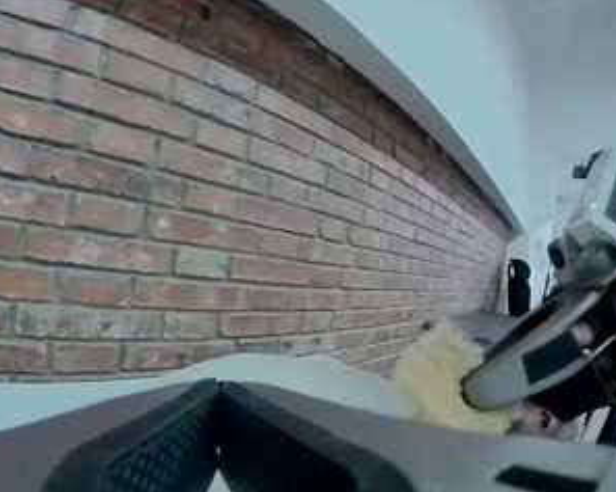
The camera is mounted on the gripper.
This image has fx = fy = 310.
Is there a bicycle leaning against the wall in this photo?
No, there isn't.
How far into the scene is the spot at 361,96, counting from the camera, in cm? Return JSON.
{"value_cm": 87.8}
Who's farther from the camera here, the spot at 399,291 or the spot at 446,372? Return JSON.
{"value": "spot at 399,291"}
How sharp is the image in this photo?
The image is rather soft and blurry, with little fine detail.
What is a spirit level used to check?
It is used to check whether a surface is perfectly horizontal or vertical.
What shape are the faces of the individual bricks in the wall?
Roughly rectangular
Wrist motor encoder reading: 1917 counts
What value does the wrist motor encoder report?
The wrist motor encoder reports 1917 counts.
